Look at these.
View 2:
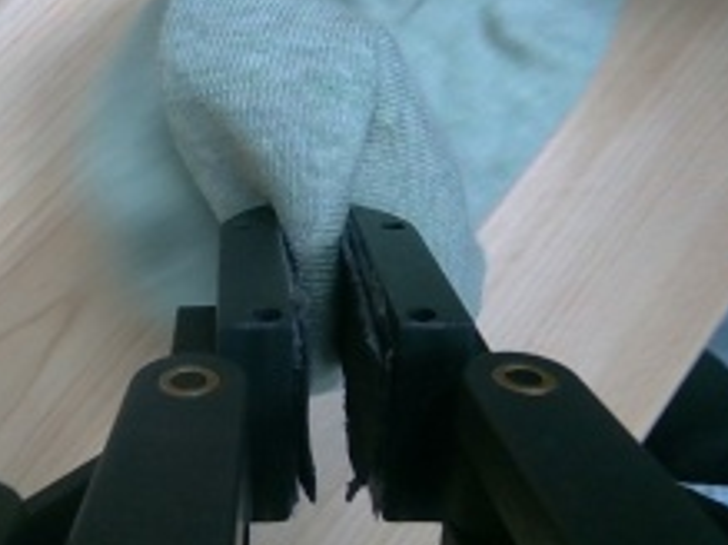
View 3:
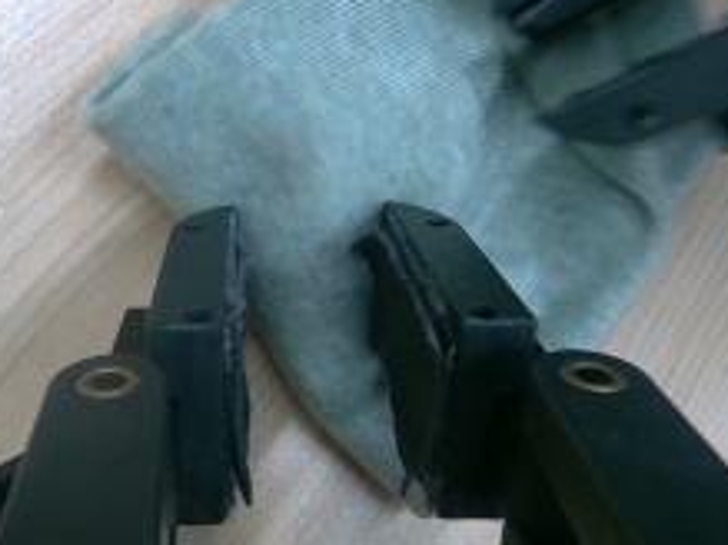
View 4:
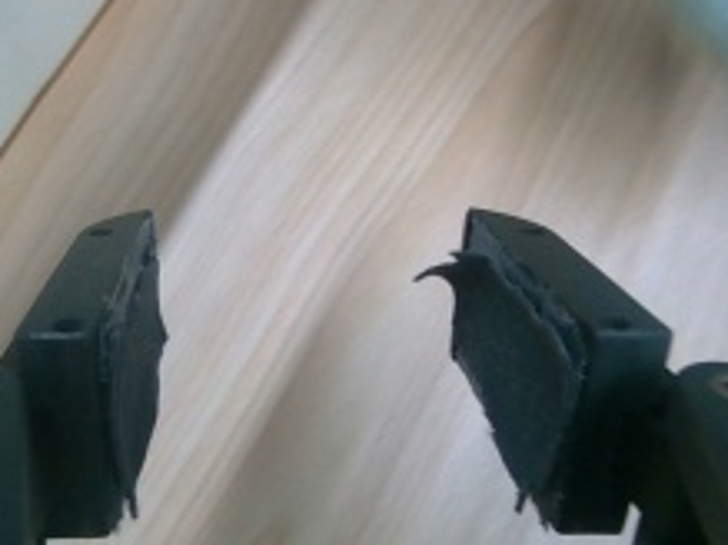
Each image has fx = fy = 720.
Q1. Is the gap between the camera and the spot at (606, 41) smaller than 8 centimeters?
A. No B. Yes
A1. A.

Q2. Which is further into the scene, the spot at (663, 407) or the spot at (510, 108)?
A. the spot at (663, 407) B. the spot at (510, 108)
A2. B.

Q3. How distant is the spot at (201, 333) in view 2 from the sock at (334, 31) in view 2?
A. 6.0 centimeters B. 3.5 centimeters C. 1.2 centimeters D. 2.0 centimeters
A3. A.

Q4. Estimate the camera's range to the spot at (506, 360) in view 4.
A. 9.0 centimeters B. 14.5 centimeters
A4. A.

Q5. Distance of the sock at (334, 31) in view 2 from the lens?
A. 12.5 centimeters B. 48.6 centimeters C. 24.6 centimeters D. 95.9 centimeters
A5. A.

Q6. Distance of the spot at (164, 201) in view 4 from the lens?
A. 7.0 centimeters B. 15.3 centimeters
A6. B.

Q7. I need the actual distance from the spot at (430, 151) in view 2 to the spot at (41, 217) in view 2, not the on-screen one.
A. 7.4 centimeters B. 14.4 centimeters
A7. A.

